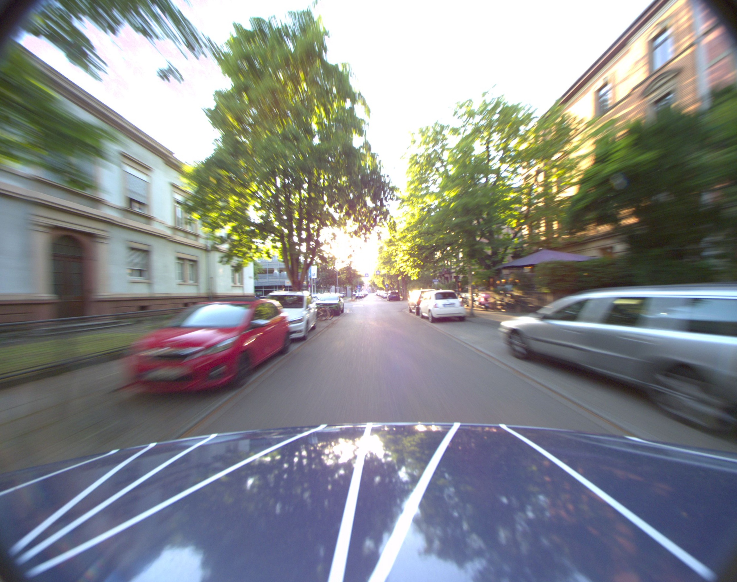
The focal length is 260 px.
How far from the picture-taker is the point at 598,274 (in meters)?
11.2

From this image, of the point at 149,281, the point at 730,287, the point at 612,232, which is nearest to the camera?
the point at 730,287

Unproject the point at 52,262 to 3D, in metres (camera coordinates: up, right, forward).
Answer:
(1.19, -12.02, 9.79)

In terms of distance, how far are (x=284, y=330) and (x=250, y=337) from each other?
5.64ft

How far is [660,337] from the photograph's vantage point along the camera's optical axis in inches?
114

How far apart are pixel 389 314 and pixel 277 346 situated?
13.3m

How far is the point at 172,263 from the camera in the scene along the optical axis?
15.6 m

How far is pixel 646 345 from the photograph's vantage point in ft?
9.88

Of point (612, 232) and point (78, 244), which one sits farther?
point (78, 244)

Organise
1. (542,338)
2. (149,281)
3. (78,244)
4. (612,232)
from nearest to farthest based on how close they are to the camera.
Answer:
(542,338)
(612,232)
(78,244)
(149,281)

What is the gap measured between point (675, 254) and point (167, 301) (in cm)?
2160

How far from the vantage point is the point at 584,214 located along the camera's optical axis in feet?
26.4

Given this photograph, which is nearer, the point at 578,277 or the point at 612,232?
the point at 612,232

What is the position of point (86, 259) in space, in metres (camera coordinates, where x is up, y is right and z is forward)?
(1.46, -11.88, 10.87)

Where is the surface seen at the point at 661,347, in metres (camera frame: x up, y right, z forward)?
(-0.60, 3.26, 2.89)

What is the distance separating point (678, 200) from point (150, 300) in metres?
20.4

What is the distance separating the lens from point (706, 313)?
106 inches

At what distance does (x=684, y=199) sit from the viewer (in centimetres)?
668

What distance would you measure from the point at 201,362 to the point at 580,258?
19115 mm

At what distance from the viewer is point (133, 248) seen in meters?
12.8

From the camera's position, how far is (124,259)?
12.3m

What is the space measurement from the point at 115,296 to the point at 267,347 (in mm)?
11567

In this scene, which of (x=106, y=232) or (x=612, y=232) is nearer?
(x=612, y=232)
